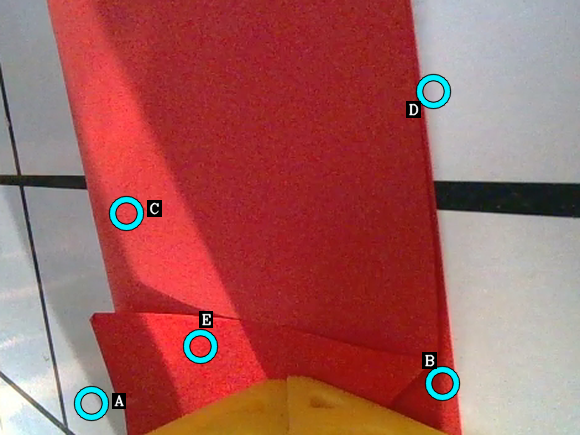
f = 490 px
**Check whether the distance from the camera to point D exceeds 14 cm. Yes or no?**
No.

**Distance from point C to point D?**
8.2 cm.

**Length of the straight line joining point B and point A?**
13.7 cm.

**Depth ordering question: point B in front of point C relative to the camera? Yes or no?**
Yes.

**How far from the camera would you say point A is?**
16.6 cm.

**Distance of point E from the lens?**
10.8 cm.

